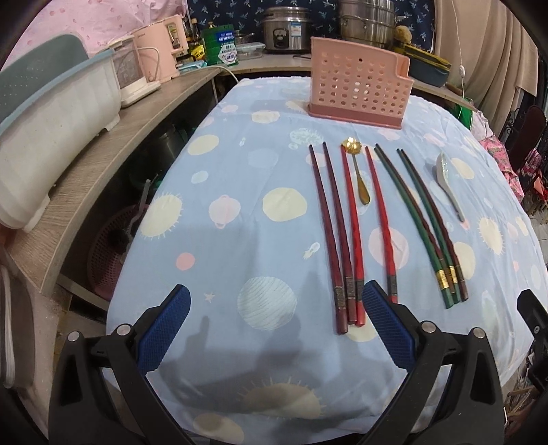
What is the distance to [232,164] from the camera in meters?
0.264

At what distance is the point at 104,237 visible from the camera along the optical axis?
47.4cm

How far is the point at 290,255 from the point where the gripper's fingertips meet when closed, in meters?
0.057

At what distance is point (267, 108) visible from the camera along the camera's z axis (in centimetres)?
35.7

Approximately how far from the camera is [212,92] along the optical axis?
0.633 metres

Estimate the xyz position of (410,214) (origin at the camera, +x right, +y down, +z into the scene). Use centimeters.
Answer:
(15.5, -0.9, 20.5)

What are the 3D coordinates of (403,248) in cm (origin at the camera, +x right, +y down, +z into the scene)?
(13.0, 2.6, 18.2)

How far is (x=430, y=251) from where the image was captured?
0.173 m

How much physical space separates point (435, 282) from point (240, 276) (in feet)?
0.619

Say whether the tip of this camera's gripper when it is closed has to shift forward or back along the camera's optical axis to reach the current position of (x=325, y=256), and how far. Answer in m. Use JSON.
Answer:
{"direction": "forward", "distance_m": 0.052}

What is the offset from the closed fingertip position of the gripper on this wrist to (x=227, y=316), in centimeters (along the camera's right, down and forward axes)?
(-3.8, 4.1, 2.5)

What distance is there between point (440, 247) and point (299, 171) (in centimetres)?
19.0

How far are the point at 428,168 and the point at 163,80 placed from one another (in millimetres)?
773

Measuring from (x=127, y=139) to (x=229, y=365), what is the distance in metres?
0.350

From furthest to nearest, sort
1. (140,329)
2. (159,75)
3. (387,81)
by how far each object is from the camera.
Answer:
1. (159,75)
2. (387,81)
3. (140,329)

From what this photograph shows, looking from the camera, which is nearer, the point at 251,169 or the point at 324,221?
the point at 324,221

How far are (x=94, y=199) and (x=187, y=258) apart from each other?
0.559 ft

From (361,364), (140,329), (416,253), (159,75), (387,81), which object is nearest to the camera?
(140,329)

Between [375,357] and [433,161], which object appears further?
[433,161]

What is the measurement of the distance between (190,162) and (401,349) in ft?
1.003

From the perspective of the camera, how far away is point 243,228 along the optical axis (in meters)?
0.204

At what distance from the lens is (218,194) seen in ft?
0.764

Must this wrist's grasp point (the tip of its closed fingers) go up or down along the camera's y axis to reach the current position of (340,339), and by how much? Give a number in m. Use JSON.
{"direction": "down", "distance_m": 0.057}

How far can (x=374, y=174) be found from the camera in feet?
0.793

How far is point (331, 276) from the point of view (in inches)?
6.76

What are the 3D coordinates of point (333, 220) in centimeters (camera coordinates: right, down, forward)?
(5.9, -0.1, 20.6)
